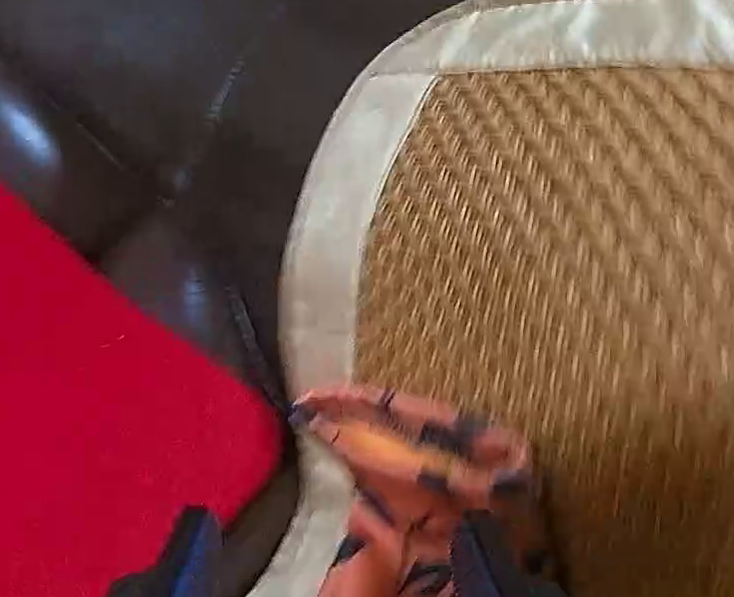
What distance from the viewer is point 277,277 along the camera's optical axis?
1.069ft

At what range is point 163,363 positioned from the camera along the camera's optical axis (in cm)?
30.5

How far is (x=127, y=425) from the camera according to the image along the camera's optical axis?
294 millimetres

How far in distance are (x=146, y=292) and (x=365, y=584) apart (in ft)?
0.633

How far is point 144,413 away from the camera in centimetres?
29.7

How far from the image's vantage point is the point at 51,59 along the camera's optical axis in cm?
38.7

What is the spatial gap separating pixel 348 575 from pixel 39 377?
0.194m

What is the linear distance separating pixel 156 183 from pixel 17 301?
0.106m

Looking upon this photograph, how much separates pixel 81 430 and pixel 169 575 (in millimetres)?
230

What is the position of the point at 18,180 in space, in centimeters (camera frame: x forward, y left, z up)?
(33.5, 21.4, 7.8)

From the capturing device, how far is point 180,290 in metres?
0.320

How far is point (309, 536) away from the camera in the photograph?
0.251m

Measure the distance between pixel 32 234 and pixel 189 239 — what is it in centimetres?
9.4

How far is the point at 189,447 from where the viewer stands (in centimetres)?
29.5

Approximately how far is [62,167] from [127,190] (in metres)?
0.052

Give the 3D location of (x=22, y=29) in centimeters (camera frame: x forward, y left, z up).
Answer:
(39.5, 26.2, 21.7)

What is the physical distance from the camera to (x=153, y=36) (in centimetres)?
39.5

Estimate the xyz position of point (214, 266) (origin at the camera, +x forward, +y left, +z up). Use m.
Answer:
(0.324, 0.081, 0.017)
